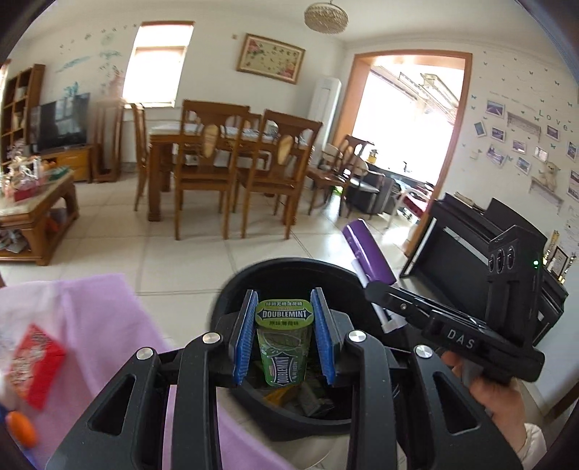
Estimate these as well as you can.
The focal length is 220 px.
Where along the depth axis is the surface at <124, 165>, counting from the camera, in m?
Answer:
2.51 metres.
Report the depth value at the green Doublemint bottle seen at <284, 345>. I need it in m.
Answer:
0.10 metres.
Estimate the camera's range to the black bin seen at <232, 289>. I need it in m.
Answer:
0.28 metres.
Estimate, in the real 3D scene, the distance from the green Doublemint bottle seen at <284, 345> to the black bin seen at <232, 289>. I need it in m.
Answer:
0.19 metres.
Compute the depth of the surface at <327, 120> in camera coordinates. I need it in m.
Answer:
3.16 metres.
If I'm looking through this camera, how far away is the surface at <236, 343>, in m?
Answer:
0.08 metres.
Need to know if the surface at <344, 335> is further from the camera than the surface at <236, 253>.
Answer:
Nope.
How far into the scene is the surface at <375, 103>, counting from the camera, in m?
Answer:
3.35 metres.
